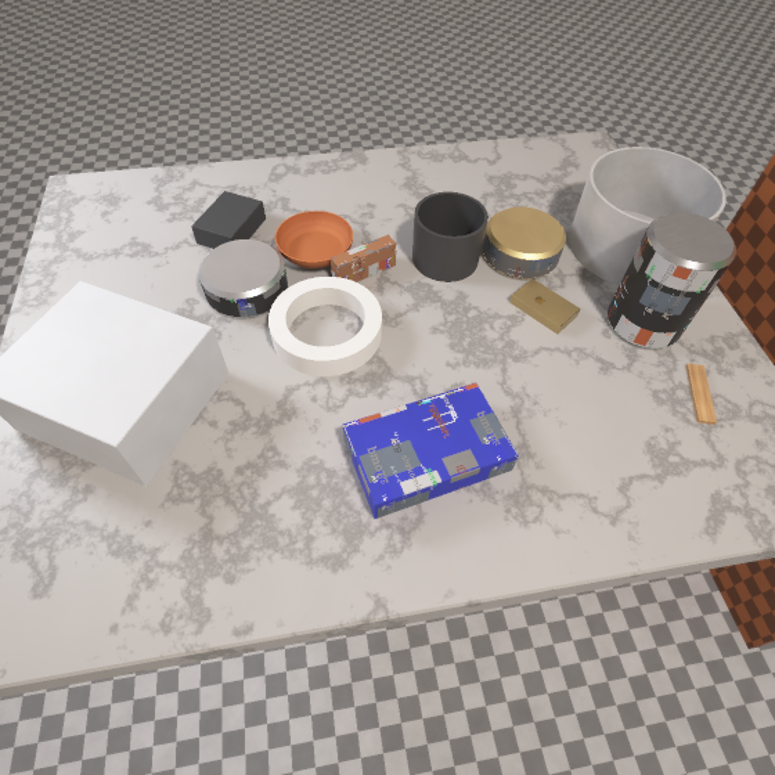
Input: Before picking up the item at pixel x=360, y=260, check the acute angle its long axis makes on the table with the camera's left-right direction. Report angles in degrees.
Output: 33 degrees
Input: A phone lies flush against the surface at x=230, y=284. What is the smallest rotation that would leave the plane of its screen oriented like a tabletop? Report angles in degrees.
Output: 1 degree
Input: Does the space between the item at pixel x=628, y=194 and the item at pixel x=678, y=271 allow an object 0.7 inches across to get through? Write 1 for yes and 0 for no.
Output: 0
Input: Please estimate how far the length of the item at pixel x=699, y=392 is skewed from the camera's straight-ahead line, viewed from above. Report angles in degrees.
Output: 7 degrees
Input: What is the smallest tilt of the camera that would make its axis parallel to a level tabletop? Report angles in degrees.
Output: 55 degrees
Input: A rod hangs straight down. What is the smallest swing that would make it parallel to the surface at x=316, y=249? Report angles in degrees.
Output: 90 degrees
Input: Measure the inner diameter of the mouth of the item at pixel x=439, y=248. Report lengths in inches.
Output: 2.7 inches
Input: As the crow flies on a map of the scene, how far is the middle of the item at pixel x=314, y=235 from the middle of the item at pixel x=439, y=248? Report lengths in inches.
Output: 5.6 inches
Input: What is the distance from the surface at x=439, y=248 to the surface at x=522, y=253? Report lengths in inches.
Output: 3.5 inches
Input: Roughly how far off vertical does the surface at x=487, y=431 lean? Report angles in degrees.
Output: 90 degrees
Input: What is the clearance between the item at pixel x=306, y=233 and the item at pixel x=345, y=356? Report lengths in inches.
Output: 0.9 inches
